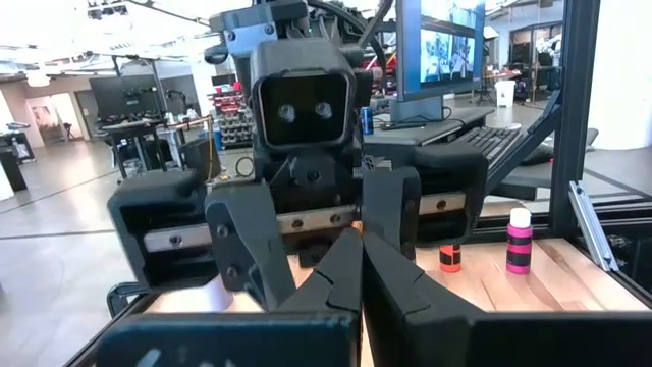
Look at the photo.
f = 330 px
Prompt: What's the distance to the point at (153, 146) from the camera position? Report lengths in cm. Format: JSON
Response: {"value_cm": 395.7}

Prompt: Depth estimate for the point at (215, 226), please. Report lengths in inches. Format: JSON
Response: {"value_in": 5.8}

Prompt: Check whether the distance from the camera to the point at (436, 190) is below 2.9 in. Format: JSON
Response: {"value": false}

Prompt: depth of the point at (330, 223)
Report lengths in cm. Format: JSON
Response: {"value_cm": 17.5}

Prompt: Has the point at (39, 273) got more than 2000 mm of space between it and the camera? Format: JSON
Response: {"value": true}

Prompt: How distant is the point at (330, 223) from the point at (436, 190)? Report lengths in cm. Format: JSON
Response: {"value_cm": 6.2}

